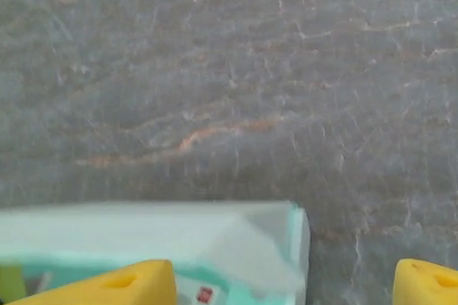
Determine if the tag at pixel (x=195, y=303) is positioned left of the end effector. Write 1 for yes and 0 for no.
1
how far forward must the claw go to be level with the tag at pixel (x=195, y=303)
(Unit: mm) Just the number.
115
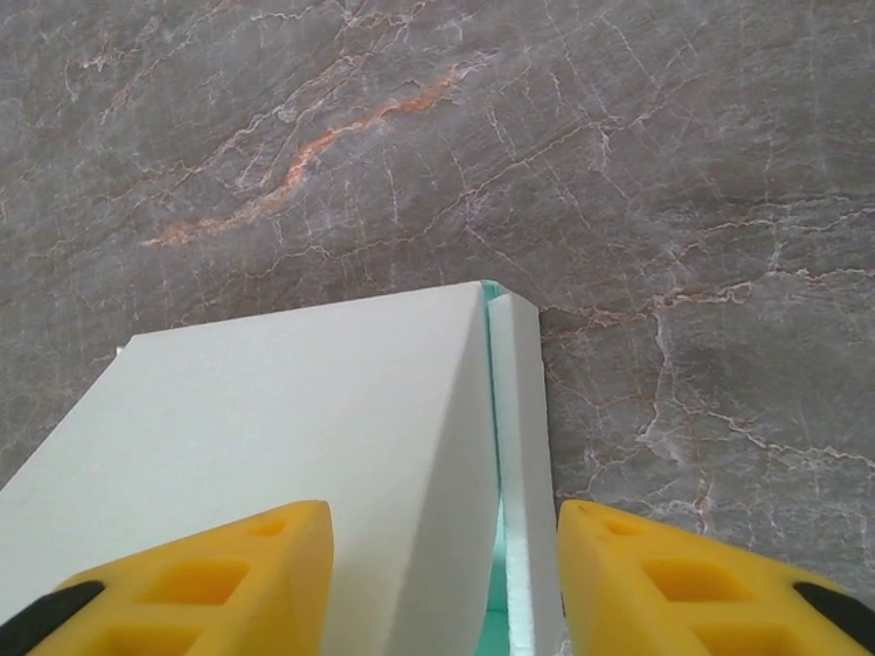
Determine if the lid at pixel (x=301, y=438) is positioned left of the end effector. Write 1 for yes and 0 for no.
1
how far forward must the claw go to be level with the lid at pixel (x=301, y=438)
(Unit: mm) Just the number.
33
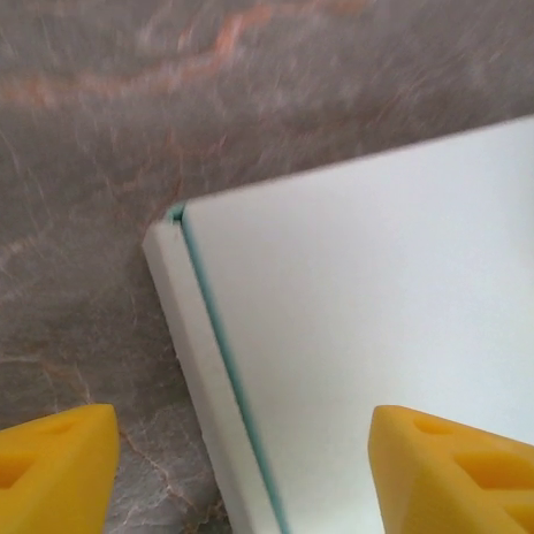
Determine if the paper box at pixel (x=393, y=328) is positioned left of the end effector. Write 1 for yes and 0 for no.
0
how far forward must the claw go to be level with the paper box at pixel (x=393, y=328)
(Unit: mm) Just the number.
37
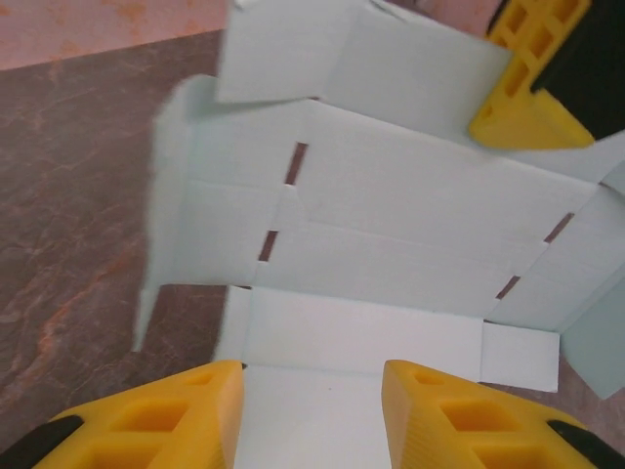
Determine if the sheet at pixel (x=410, y=225) is positioned left of the end effector. Write 1 for yes and 0 for no.
0
how far forward must the claw go to be level with the sheet at pixel (x=410, y=225)
(Unit: mm) Just the number.
97
